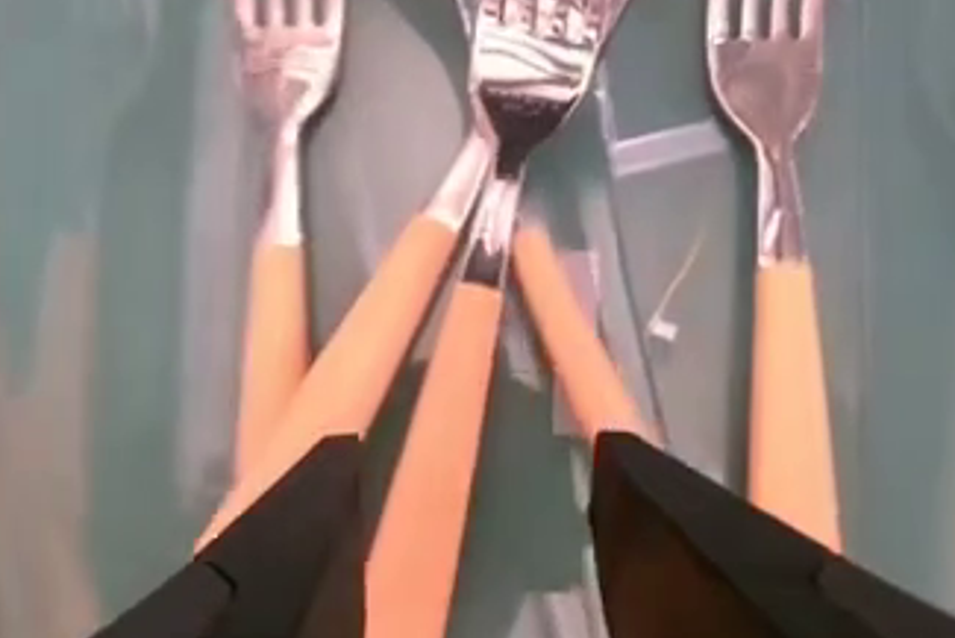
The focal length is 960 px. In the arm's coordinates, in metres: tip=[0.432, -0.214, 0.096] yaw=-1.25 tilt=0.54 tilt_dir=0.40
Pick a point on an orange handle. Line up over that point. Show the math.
Orange handle: pixel (274, 366)
Spot straight below the gripper: (447, 503)
Offset right in the image ≈ -0.036 m
Offset up in the image ≈ 0.029 m
Image right, in the arm's axes = (cos(yaw), sin(yaw)) = (cos(-1.25), sin(-1.25)) = (0.315, -0.949)
Image up, in the arm's axes = (-sin(yaw), cos(yaw)) = (0.949, 0.315)
Move = offset right × image right + offset up × image up = -0.036 × (0.315, -0.949) + 0.029 × (0.949, 0.315) = (0.016, 0.043) m
Goal = tip + move = (0.432, -0.214) + (0.016, 0.043) = (0.448, -0.171) m
Length of the move = √(0.016² + 0.043²) = 0.046 m
Lined up already (within 0.02 m)? 0.046 ≥ 0.02, so no
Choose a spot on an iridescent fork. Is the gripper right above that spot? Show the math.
Iridescent fork: pixel (765, 48)
Spot straight below the gripper: (447, 503)
Offset right in the image ≈ 0.070 m
Offset up in the image ≈ 0.098 m
Image right, in the arm's axes = (cos(yaw), sin(yaw)) = (cos(-1.25), sin(-1.25)) = (0.315, -0.949)
Image up, in the arm's axes = (-sin(yaw), cos(yaw)) = (0.949, 0.315)
Move = offset right × image right + offset up × image up = 0.070 × (0.315, -0.949) + 0.098 × (0.949, 0.315) = (0.115, -0.036) m
Goal = tip + move = (0.432, -0.214) + (0.115, -0.036) = (0.547, -0.250) m
Length of the move = √(0.115² + (-0.036)²) = 0.121 m
Lined up (within 0.02 m)? 0.121 ≥ 0.02, so no
